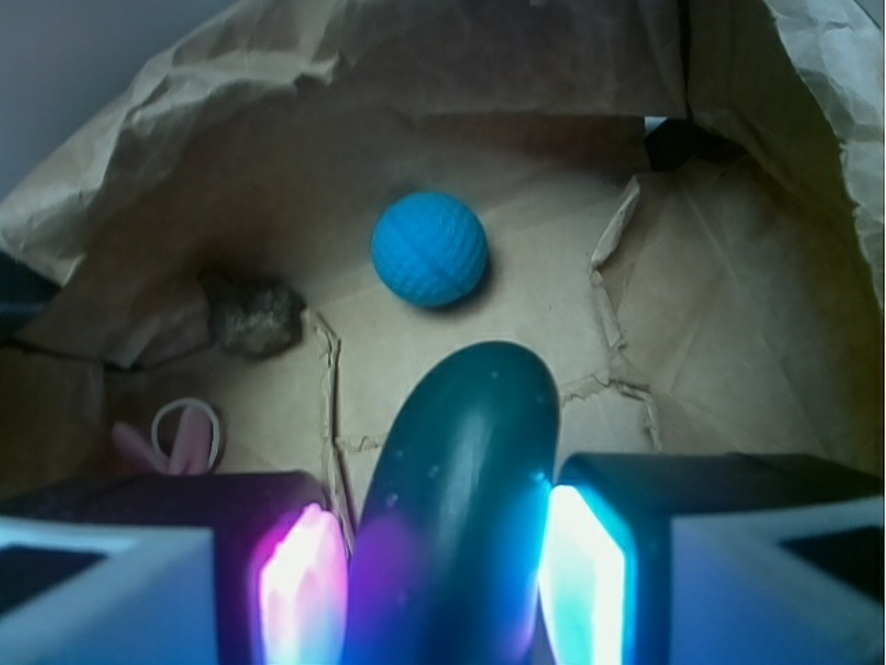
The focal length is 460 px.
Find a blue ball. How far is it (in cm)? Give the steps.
Position in the image: (429, 238)
Opposite edges: (389, 207), (471, 290)
Size in pixels = √((471 - 389)² + (290 - 207)²) = 117 px
Real size ≈ 4.0 cm
Distance = focal length · real size / size in pixels = 460 · 4.0 / 117 = 15.7 cm
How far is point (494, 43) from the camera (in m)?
0.116
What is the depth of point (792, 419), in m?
0.139
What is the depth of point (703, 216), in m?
0.157
